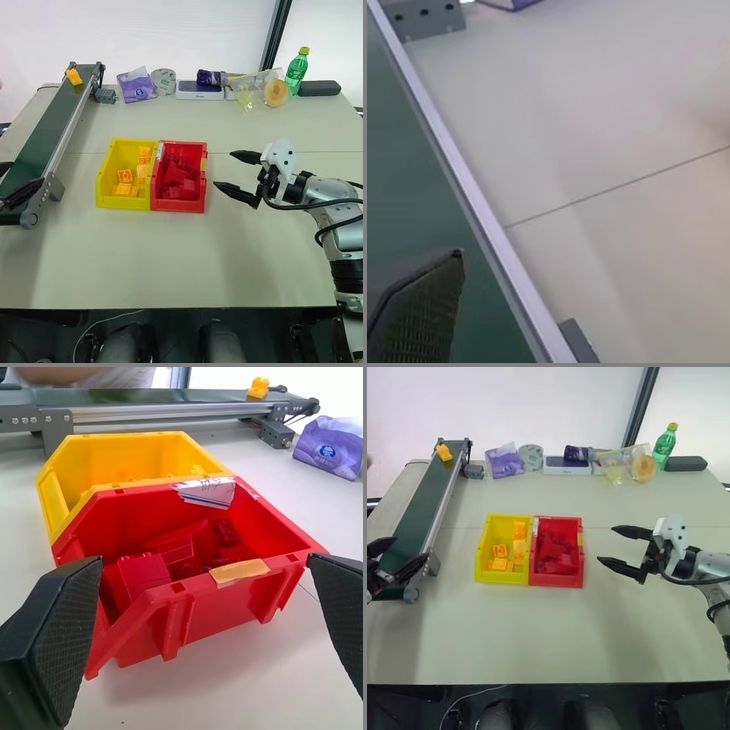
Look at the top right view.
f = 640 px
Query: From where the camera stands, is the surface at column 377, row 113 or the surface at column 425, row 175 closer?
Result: surface at column 425, row 175
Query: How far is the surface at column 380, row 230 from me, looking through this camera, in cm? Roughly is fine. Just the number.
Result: 23
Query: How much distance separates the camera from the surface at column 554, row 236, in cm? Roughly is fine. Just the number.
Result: 32
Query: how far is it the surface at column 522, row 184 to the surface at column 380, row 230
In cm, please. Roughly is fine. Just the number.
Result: 14
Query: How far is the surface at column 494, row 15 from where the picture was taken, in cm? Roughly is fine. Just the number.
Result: 56
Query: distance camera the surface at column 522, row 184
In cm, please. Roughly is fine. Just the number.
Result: 36
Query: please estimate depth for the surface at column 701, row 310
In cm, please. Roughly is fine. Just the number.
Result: 26
